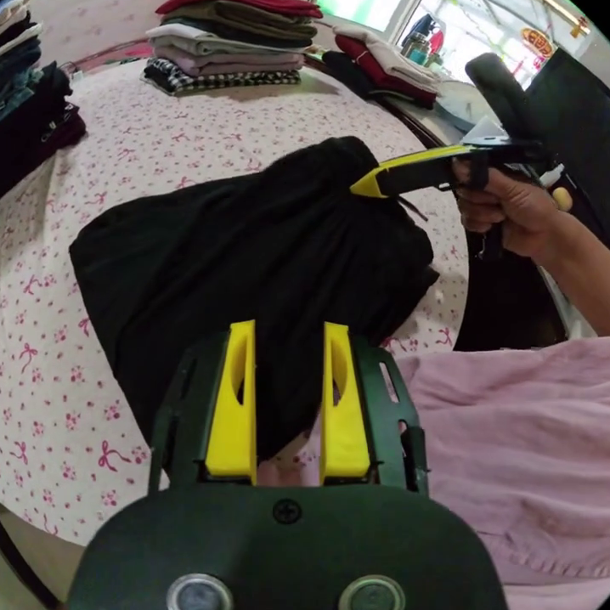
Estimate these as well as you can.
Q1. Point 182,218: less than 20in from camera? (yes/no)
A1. yes

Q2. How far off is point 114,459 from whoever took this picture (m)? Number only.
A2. 0.16

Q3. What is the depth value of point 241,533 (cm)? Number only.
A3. 4

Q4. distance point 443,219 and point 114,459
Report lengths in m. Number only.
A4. 0.69

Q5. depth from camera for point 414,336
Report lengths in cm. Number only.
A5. 32

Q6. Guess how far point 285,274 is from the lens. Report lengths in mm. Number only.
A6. 278

